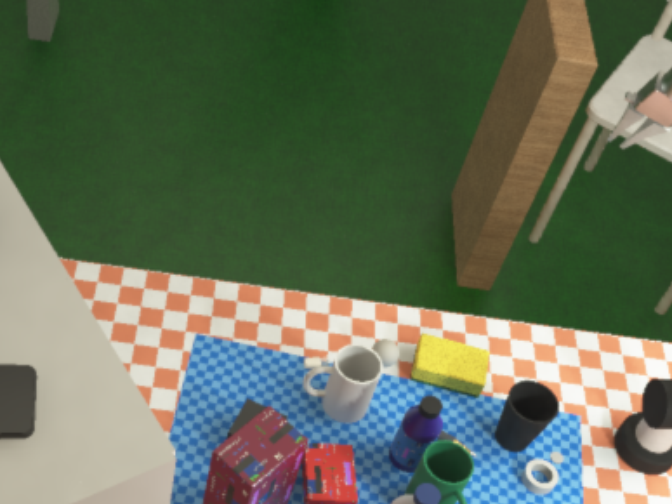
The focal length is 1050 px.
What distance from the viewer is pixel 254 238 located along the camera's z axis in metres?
2.751

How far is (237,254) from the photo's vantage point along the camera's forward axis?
2.703m

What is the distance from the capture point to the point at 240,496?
124.3 centimetres

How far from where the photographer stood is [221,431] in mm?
1462

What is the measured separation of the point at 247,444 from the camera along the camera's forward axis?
124.9cm

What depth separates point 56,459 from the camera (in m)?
0.877

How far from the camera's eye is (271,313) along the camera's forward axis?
1.625 m
